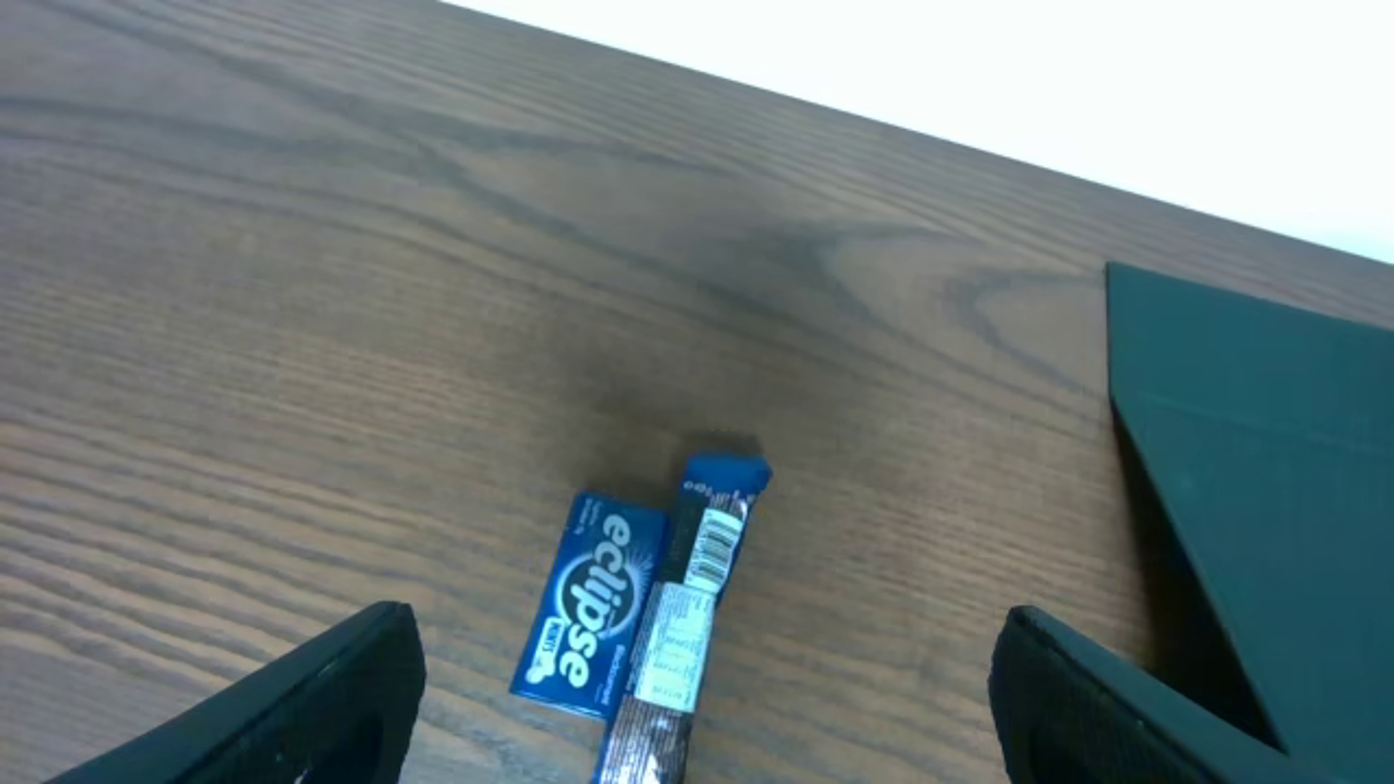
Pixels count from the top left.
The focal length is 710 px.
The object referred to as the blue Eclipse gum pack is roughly 7.4 centimetres long.
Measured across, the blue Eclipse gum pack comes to 3.6 centimetres.
